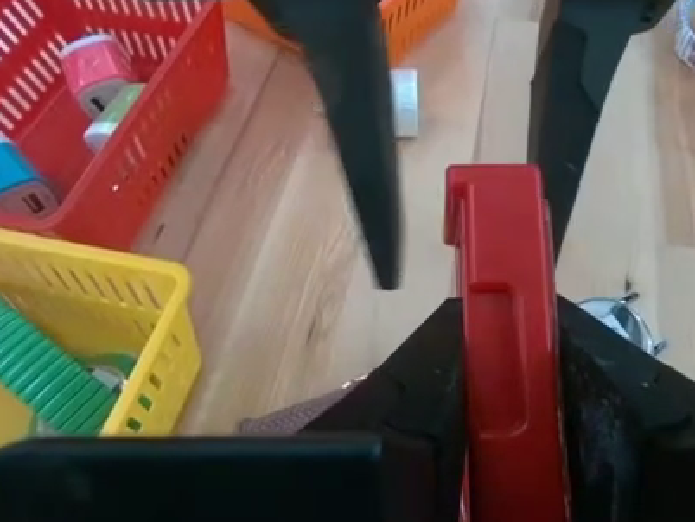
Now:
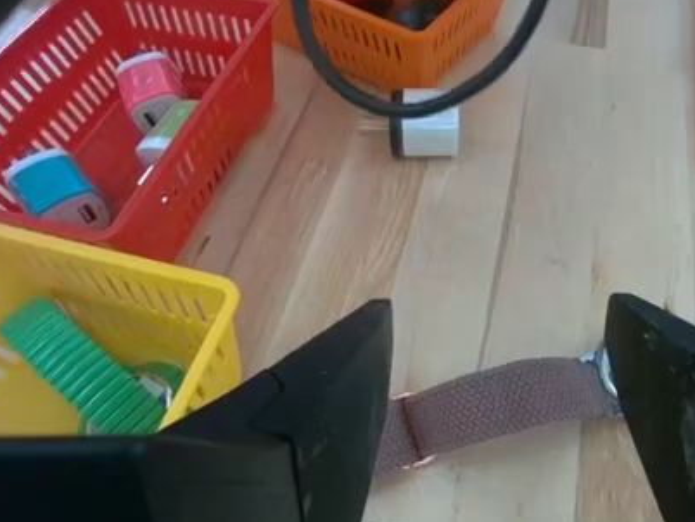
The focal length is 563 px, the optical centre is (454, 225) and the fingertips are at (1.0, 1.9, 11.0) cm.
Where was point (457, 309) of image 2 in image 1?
[419, 289]
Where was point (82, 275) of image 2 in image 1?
[26, 267]
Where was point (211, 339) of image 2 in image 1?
[161, 327]
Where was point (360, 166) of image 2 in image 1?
[319, 149]
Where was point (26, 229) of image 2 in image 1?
out of view
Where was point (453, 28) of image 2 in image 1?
[411, 5]
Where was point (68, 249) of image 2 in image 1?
[10, 240]
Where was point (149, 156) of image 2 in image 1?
[97, 142]
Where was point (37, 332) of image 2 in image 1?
out of view
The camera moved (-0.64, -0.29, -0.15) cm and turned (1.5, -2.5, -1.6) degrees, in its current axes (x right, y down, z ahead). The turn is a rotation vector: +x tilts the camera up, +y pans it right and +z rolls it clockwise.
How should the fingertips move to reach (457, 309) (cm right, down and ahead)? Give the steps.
Same point in image 1: (419, 289)
Lens distortion: small
Corrected for the turn = (419, 289) rotated by (-1.5, 2.5, 1.6) degrees = (442, 303)
Disparity in x = 442 - 457 = -15 px
Pixels from centre = 442 - 454 = -12 px
Depth = (focal length × move right - pixels from centre × move ahead) / disparity = (563 × (-0.64) - (-12) × (-0.15)) / (-15) = (-360.32 - 1.8) / (-15) = -362.12 / (-15) = 24.1 cm
Right of the camera = (x - centre x) × depth / focal length = (457 - 454) × 24.1 / 563 = 0.1 cm
Down from the camera = (y - centre y) × depth / focal length = (309 - 225) × 24.1 / 563 = 3.6 cm
From the fingertips = (right, down, depth) - fingertips = (0.1, 3.6, 24.1) - (1.0, 1.9, 11.0) = (-0.9, 1.7, 13.1) cm
Would closing now pinch that exact spot? no
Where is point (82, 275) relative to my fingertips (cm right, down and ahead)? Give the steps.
Same point in image 1: (26, 267)
Lens distortion: small
Corrected for the turn = (26, 267) rotated by (-1.5, 2.5, 1.6) degrees = (62, 269)
Disparity in x = 62 - 82 = -20 px
Pixels from centre = 62 - 454 = -392 px
Depth = (focal length × move right - pixels from centre × move ahead) / disparity = (563 × (-0.64) - (-392) × (-0.15)) / (-20) = (-360.32 - 58.8) / (-20) = -419.12 / (-20) = 21.0 cm
Right of the camera ≈ -14.1 cm
Down from the camera ≈ 1.9 cm
From the fingertips = (right, down, depth) - fingertips = (-14.1, 1.9, 21.0) - (1.0, 1.9, 11.0) = (-15.1, 0.0, 10.0) cm
Would closing now pinch that exact spot? no
